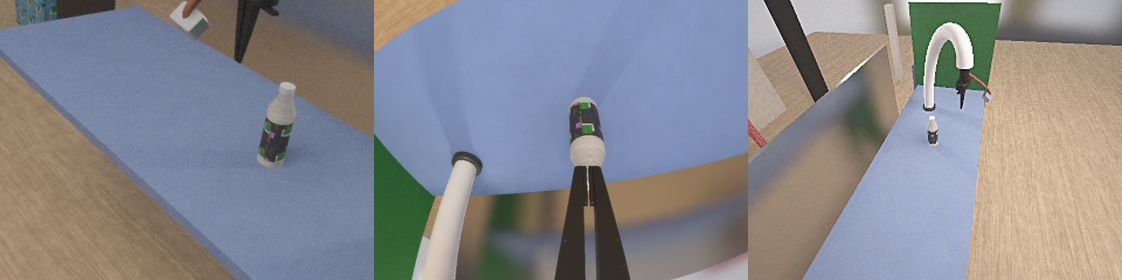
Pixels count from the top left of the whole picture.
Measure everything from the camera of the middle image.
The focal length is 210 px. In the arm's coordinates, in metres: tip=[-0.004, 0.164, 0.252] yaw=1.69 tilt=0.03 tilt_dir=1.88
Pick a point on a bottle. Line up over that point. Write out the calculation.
Bottle: pixel (585, 134)
Spot straight below the gripper: (573, 37)
Offset right in the image ≈ 0.018 m
Offset up in the image ≈ -0.119 m
Image right, in the arm's axes = (cos(yaw), sin(yaw)) = (cos(1.69), sin(1.69)) = (-0.119, 0.993)
Image up, in the arm's axes = (-sin(yaw), cos(yaw)) = (-0.993, -0.119)
Move = offset right × image right + offset up × image up = 0.018 × (-0.119, 0.993) + (-0.119) × (-0.993, -0.119) = (0.116, 0.032) m
Target = tip + move = (-0.004, 0.164) + (0.116, 0.032) = (0.112, 0.196) m
Distance to move = √(0.116² + 0.032²) = 0.120 m
Lined up to begin with (within 0.02 m)? 0.120 ≥ 0.02, so no
